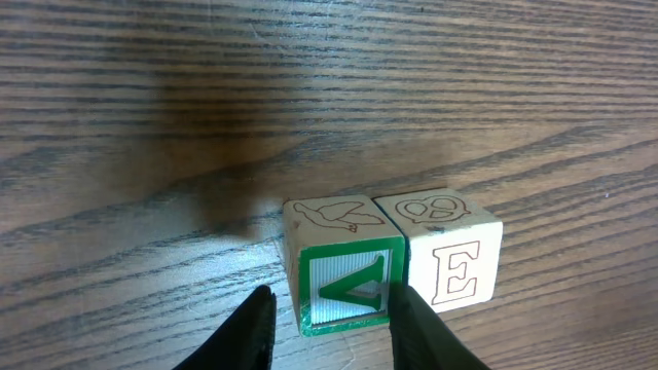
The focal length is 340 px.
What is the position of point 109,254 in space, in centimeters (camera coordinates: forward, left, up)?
(10.3, 6.9, -2.1)

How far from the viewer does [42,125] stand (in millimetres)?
87

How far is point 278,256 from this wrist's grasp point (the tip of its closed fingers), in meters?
0.030

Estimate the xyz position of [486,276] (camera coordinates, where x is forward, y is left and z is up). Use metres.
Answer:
(0.103, -0.048, -0.028)

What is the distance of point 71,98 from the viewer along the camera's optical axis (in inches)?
3.41

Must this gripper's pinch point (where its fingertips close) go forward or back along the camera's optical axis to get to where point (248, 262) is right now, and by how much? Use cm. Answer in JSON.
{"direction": "forward", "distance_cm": 2.0}

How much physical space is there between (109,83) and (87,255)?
2.08 inches

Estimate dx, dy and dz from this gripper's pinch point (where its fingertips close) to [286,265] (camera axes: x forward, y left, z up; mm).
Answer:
(18, 14, 7)

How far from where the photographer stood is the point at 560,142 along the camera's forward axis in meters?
0.130

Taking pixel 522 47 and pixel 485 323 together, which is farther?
pixel 485 323

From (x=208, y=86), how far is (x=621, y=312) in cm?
23.3

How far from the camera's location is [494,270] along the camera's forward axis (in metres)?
0.103

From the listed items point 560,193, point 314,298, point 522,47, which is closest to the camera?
point 314,298

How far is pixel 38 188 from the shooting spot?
92 millimetres

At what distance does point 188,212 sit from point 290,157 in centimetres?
3.6

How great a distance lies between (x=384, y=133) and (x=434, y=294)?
53 mm

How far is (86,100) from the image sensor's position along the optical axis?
3.44 inches

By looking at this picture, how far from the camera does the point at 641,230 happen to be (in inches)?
6.31

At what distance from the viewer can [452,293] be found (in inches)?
4.00

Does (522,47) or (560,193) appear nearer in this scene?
(522,47)

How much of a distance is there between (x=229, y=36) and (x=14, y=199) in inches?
2.94

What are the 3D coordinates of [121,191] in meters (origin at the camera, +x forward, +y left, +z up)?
(0.097, 0.062, -0.002)

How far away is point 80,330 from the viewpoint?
0.358 feet

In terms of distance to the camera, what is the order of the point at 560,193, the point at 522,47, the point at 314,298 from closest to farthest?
the point at 314,298
the point at 522,47
the point at 560,193

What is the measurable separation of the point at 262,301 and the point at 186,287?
1.79 inches

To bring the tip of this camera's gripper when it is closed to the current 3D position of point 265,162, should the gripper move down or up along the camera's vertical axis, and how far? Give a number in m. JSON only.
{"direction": "up", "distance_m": 0.041}

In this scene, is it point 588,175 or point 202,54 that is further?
point 588,175
